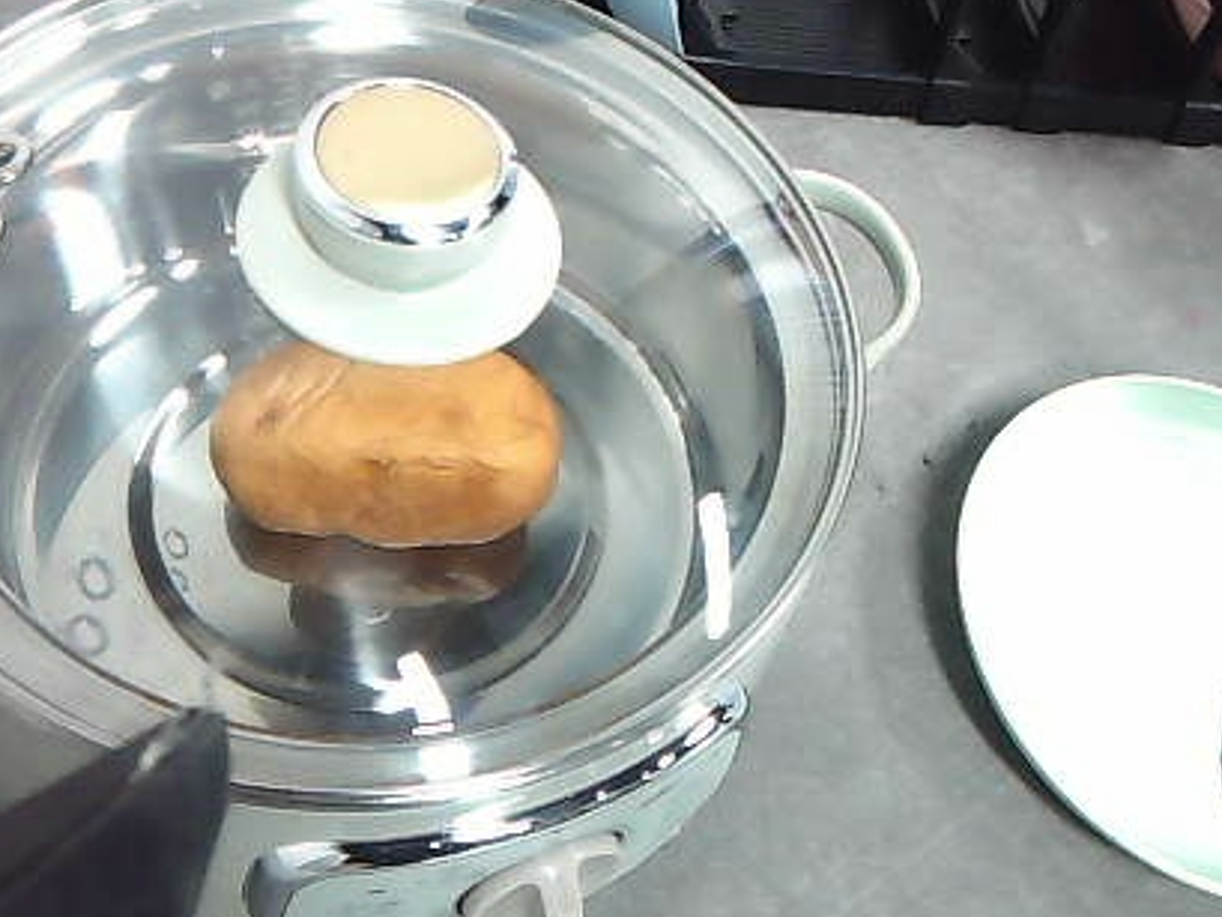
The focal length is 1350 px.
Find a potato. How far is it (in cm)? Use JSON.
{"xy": [333, 443], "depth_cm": 35.7}
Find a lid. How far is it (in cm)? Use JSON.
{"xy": [40, 315], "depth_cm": 35.9}
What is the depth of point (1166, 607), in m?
0.51
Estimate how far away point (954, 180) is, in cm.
61.1
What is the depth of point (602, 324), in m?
0.46
